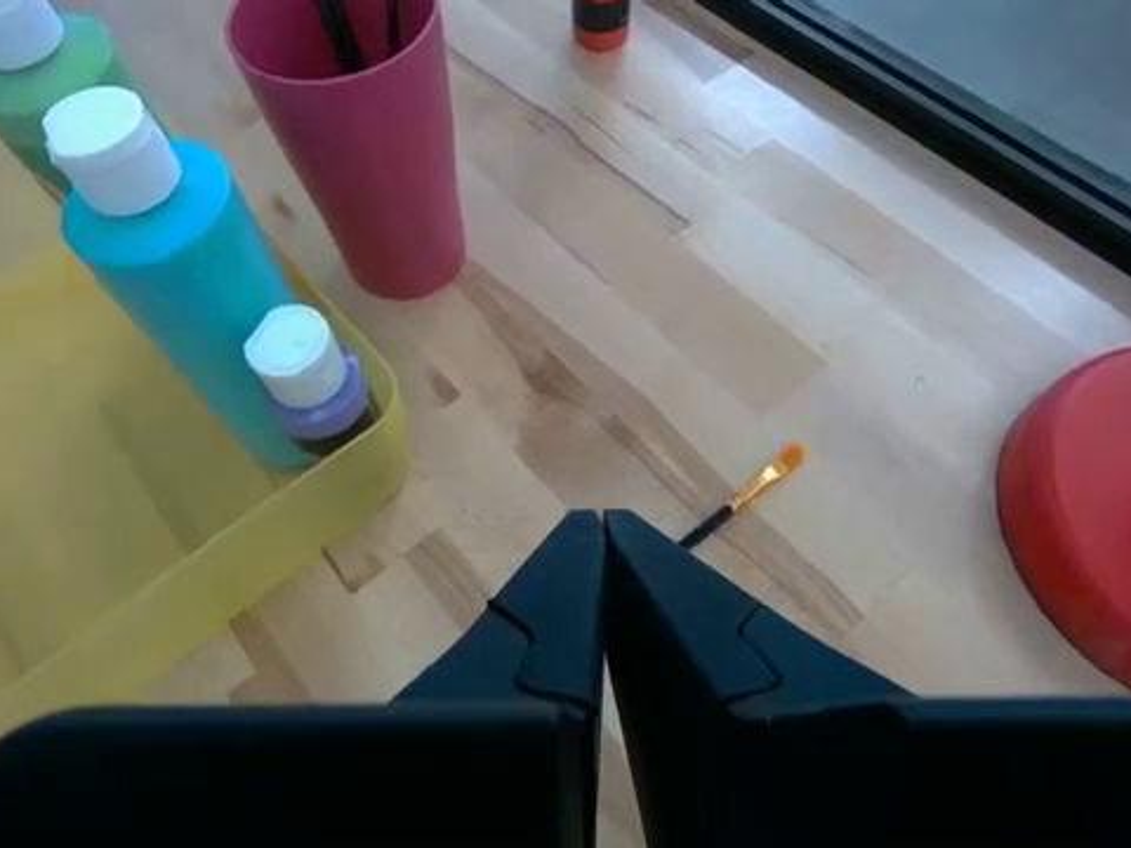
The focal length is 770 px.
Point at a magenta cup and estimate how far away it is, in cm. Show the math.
Pixel: (361, 126)
Edges: (285, 153), (454, 137)
Span in the image = sqrt((454 - 285)^2 + (153 - 137)^2) = 170 px
Real span: about 6.5 cm
Distance from the camera = focal length * real span / span in the image = 770 * 6.5 / 170 = 29.4 cm
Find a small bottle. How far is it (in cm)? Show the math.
Pixel: (314, 378)
Edges: (272, 398), (353, 354)
Span in the image = sqrt((353 - 272)^2 + (398 - 354)^2) = 92 px
Real span: about 2.9 cm
Distance from the camera = focal length * real span / span in the image = 770 * 2.9 / 92 = 24.3 cm
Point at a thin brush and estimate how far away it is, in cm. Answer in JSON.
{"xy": [790, 458], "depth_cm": 31.6}
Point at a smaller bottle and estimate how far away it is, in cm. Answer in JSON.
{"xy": [41, 50], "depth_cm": 24.0}
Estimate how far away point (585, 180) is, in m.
0.397
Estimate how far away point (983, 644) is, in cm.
27.7
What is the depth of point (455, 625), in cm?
29.2
